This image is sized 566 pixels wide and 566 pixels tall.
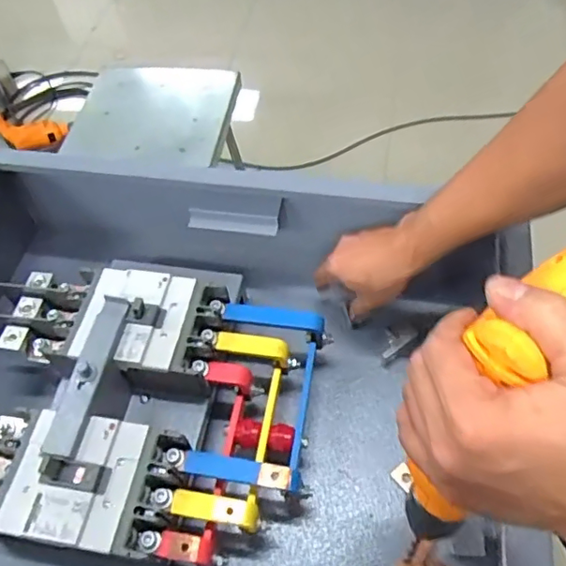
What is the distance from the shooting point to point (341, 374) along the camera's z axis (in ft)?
2.053

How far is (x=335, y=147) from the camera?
101.03 inches

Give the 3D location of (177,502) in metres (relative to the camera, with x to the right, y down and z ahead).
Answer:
(-0.091, 0.190, 0.481)

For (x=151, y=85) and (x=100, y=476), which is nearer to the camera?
(x=100, y=476)

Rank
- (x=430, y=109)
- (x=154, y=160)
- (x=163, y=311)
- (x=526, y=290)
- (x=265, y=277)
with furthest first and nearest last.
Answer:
(x=430, y=109), (x=154, y=160), (x=265, y=277), (x=163, y=311), (x=526, y=290)

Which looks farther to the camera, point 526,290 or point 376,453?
point 376,453

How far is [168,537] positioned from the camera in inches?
18.39

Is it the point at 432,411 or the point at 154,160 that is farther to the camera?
the point at 154,160

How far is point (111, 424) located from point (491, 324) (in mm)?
359

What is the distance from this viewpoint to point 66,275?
2.428 feet

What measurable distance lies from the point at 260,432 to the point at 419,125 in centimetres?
140.5

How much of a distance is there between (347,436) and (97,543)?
26.6 cm

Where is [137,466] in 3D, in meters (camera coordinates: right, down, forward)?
(-0.123, 0.155, 0.471)

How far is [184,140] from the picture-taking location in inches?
48.50

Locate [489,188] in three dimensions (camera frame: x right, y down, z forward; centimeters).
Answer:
(16.3, -7.4, 43.7)

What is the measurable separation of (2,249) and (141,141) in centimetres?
55.9

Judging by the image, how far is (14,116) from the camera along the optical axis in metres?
1.875

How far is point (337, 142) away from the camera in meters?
2.594

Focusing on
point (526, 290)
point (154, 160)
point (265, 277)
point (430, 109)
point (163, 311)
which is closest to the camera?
point (526, 290)

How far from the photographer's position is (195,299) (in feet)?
1.841

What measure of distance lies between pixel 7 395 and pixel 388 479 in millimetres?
438

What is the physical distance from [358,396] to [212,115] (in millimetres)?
875

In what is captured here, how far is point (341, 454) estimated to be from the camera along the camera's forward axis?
57.8cm
